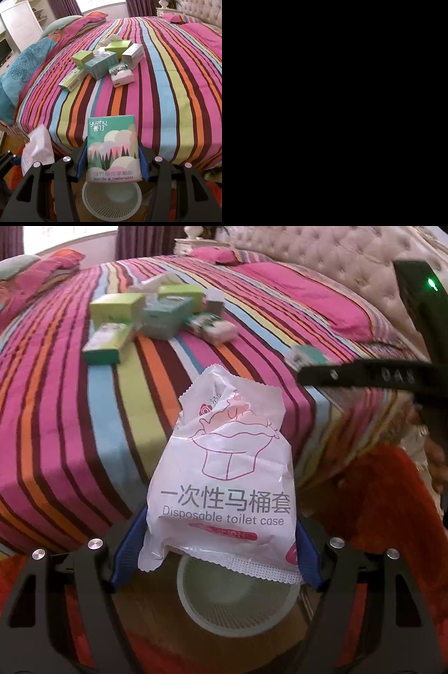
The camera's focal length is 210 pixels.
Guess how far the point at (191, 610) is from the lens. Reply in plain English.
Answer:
It's about 0.306 meters away.
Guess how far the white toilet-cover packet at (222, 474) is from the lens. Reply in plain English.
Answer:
It's about 0.089 meters away.
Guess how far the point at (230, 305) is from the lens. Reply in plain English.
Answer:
It's about 0.393 meters away.
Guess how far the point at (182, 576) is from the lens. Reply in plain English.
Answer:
It's about 0.341 meters away.
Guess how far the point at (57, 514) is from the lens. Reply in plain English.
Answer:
It's about 0.177 meters away.
